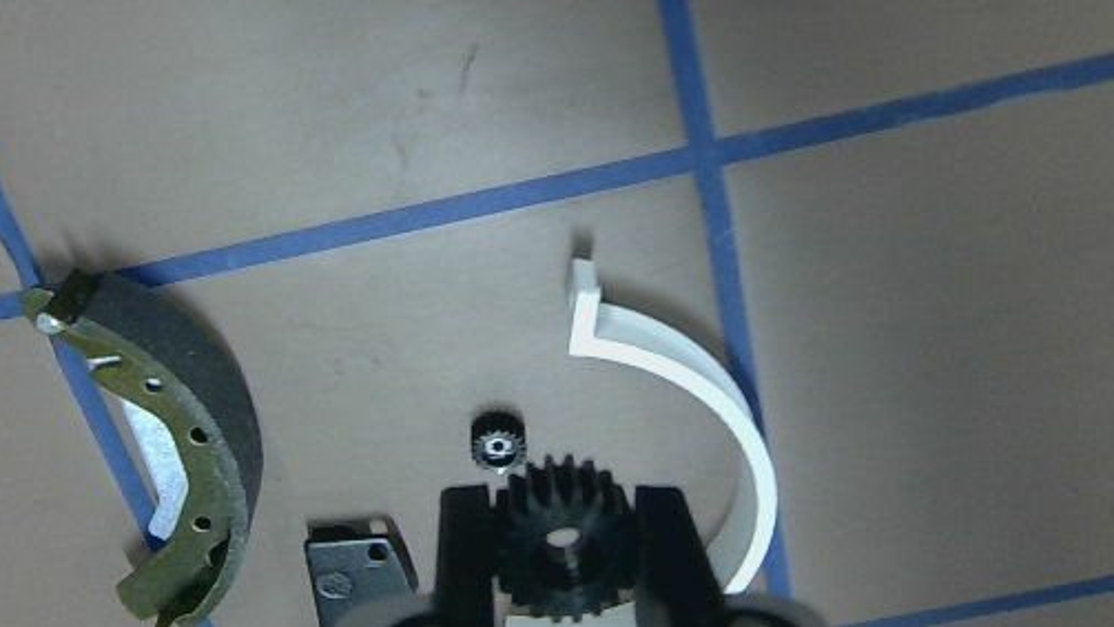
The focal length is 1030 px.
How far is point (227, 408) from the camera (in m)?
0.369
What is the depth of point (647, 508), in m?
0.147
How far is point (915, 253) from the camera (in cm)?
36.9
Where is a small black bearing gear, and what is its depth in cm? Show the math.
Pixel: (557, 497)
Edge pixels: (566, 459), (566, 617)
Size in the image = 617 − 459 = 158 px
Actual size ≈ 2.3 cm
Distance = focal length × actual size ÷ size in the image = 1030 × 2.3 ÷ 158 = 15.0 cm
